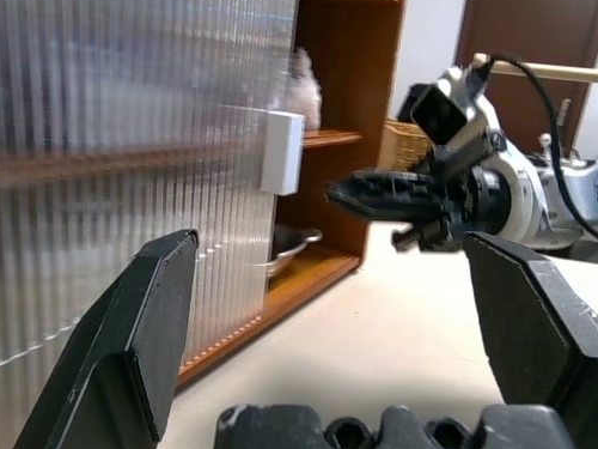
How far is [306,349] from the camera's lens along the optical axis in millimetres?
375

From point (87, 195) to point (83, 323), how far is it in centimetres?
18.4

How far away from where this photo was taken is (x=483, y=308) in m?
0.10

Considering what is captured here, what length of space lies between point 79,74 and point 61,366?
0.633 feet

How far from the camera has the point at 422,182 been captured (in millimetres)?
325

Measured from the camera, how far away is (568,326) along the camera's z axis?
71 millimetres

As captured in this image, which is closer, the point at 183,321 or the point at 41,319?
the point at 183,321

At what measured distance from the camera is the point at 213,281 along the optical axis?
340mm

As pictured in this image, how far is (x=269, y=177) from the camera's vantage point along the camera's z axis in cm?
36.5

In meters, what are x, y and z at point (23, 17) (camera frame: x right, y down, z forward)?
(-0.114, -0.086, 0.193)

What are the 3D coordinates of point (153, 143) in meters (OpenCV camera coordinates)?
(-0.083, -0.046, 0.268)

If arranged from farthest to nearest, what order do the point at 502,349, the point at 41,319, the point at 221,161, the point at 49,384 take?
the point at 221,161
the point at 41,319
the point at 502,349
the point at 49,384

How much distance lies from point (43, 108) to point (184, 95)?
0.294 ft

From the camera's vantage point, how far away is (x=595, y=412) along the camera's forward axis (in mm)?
68

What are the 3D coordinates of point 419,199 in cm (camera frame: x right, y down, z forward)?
(8.1, -1.7, 31.6)

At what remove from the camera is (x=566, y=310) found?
74mm

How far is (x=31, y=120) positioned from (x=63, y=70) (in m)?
0.03

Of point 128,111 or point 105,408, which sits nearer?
point 105,408

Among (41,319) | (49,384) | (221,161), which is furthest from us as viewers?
(221,161)

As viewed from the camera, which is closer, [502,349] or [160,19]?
[502,349]

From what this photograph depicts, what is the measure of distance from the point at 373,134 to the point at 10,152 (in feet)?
1.34

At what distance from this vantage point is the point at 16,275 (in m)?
0.21

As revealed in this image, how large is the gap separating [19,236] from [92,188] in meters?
0.04
